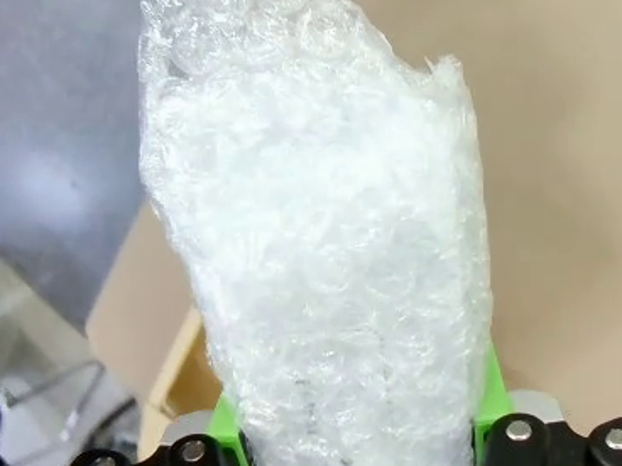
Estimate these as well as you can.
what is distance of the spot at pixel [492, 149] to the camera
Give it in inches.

18.2 in

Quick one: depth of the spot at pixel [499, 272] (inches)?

19.1 in

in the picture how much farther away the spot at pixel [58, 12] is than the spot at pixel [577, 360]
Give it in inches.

46.6 in

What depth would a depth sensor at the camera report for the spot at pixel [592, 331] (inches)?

18.5 in

